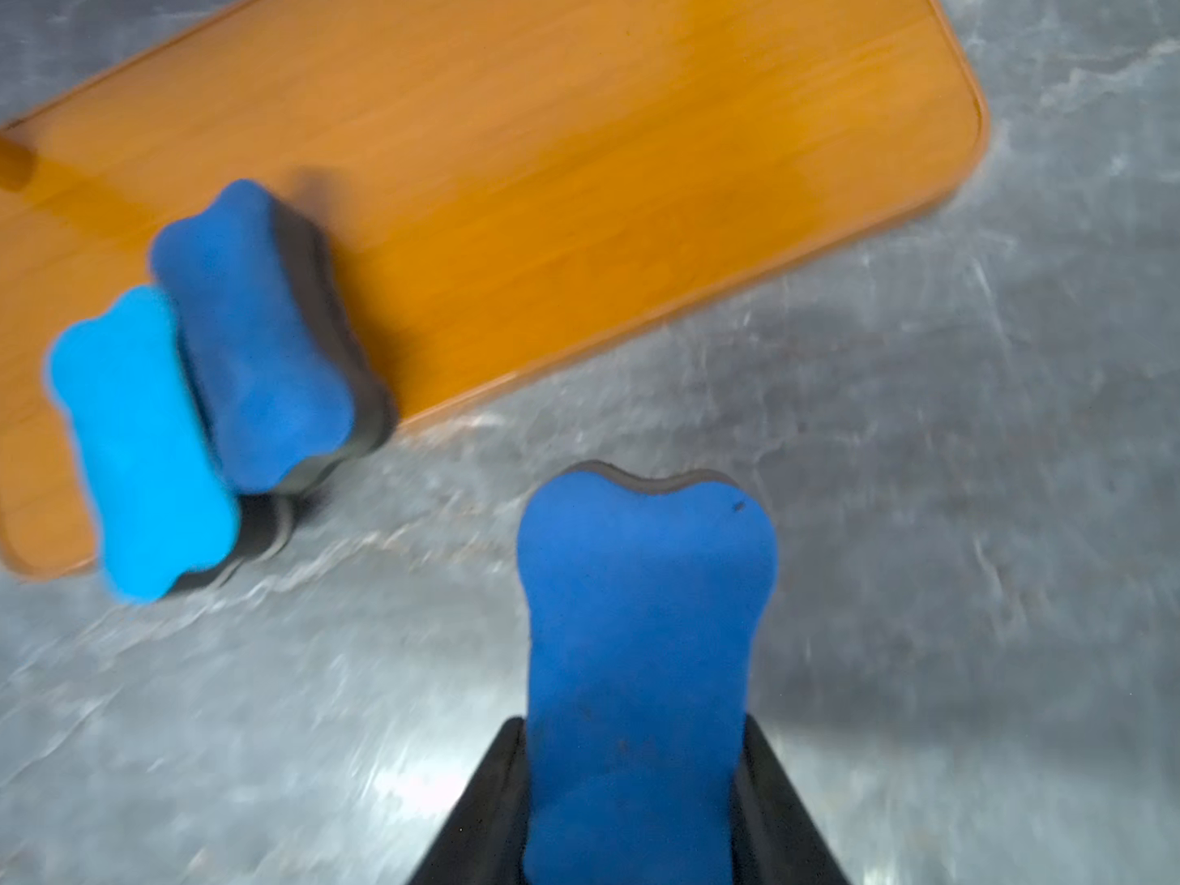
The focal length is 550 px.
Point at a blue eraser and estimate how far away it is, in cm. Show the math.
Position in the image: (165, 507)
Edge pixels: (96, 318), (183, 574)
Apparent size = √((183 − 96)² + (574 − 318)²) = 270 px
Physical size ≈ 6.6 cm
Depth = focal length × physical size ÷ apparent size = 550 × 6.6 ÷ 270 = 13.4 cm
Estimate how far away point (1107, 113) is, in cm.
14.1
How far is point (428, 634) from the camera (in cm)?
15.1
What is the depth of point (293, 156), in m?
0.162
